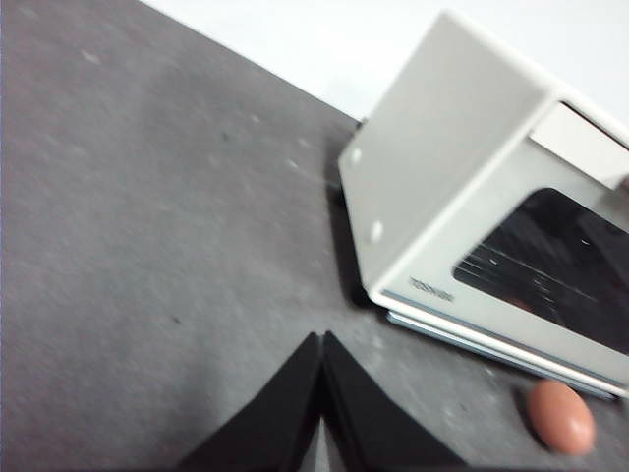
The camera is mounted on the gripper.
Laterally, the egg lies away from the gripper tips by 18.4 centimetres right.
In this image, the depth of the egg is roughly 34.4 centimetres.
